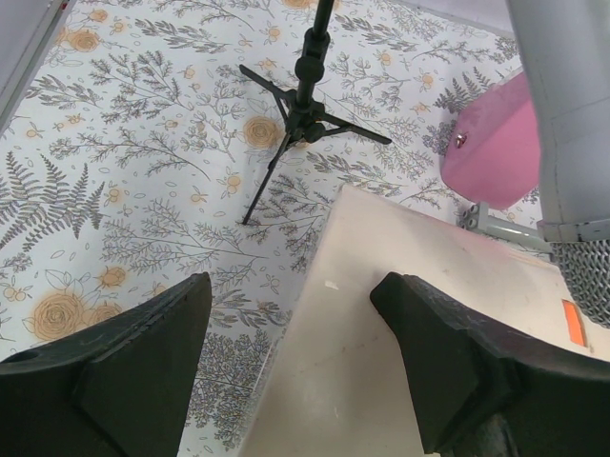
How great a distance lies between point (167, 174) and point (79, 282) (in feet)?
0.427

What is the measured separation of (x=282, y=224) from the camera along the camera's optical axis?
41.4cm

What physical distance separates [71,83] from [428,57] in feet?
1.365

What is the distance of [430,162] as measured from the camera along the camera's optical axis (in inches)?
18.30

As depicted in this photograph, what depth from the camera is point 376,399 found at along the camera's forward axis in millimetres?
140

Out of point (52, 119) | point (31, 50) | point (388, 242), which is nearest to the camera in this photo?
point (388, 242)

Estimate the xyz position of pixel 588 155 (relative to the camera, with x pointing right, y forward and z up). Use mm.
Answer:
(72, 103, 19)

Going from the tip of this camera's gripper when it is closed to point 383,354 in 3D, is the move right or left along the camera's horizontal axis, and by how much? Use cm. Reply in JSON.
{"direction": "right", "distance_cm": 3.0}

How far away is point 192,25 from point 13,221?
0.288 metres

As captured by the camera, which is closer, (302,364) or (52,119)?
(302,364)

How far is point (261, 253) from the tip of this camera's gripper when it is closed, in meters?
0.256

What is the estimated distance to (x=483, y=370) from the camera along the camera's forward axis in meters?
0.079

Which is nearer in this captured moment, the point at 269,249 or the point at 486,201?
the point at 269,249

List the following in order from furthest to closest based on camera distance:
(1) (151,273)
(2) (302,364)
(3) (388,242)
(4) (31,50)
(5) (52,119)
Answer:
1. (4) (31,50)
2. (5) (52,119)
3. (1) (151,273)
4. (3) (388,242)
5. (2) (302,364)

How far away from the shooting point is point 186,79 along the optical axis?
1.486 ft

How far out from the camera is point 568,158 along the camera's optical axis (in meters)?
0.108

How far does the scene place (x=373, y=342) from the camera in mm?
148

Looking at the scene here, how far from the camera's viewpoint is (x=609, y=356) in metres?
0.155

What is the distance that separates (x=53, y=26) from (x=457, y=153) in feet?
1.575

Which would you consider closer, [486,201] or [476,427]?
[476,427]

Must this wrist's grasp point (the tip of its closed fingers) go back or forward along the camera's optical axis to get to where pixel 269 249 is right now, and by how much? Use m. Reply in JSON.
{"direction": "forward", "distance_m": 0.255}

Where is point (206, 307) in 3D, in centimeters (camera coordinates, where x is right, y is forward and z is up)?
(-3.6, 14.9, -2.9)

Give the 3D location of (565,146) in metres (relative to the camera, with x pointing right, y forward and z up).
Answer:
(0.070, 0.109, 0.022)

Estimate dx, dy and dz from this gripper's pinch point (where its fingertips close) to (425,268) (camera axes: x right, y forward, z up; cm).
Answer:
(5.1, 1.5, 0.4)

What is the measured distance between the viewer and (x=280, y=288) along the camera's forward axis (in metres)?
0.393

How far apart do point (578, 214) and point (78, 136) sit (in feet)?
1.441

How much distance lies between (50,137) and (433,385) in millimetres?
438
